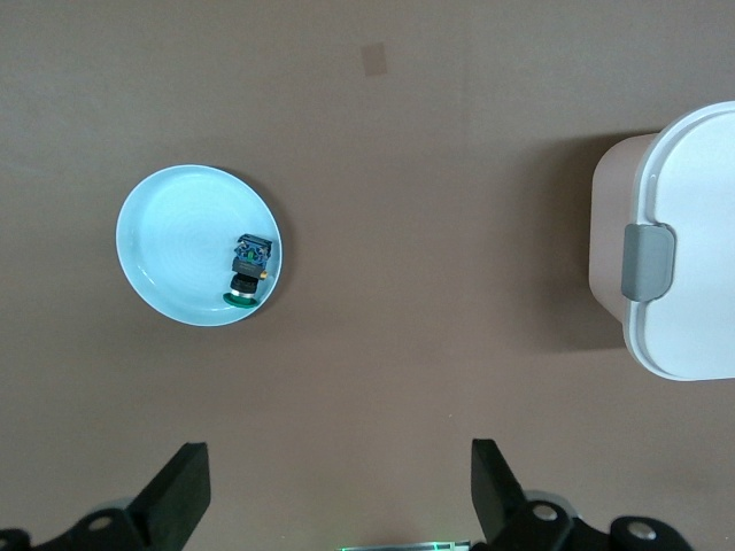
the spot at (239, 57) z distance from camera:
0.455 m.
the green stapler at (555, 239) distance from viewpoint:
Not found.
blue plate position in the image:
(173, 241)
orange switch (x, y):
Not in the image.
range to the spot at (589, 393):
0.568 m.
